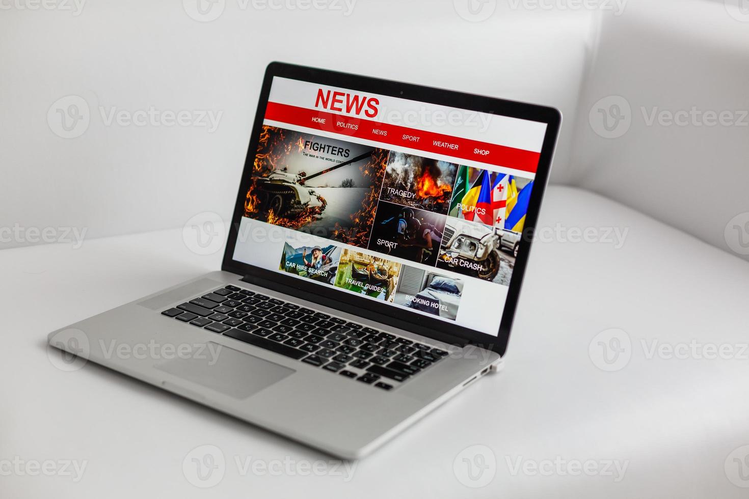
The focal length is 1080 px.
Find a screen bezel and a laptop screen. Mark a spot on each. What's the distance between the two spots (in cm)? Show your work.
Screen bezel: at (383, 307), depth ≈ 112.4 cm
Laptop screen: at (390, 200), depth ≈ 114.4 cm
Offset in the image plane ≈ 11.4 cm
Depth offset = 114.4 − 112.4 = 2.0 cm
Distance = √(offset in the image plane² + depth offset²) = √(11.4² + 2.0²) = 11.6 cm
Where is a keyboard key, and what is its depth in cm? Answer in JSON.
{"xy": [265, 343], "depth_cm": 104.0}
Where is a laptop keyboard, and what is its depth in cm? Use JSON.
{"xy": [309, 336], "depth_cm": 106.1}
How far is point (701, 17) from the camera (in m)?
1.470
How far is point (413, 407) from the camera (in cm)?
95.0
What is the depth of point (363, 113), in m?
1.170
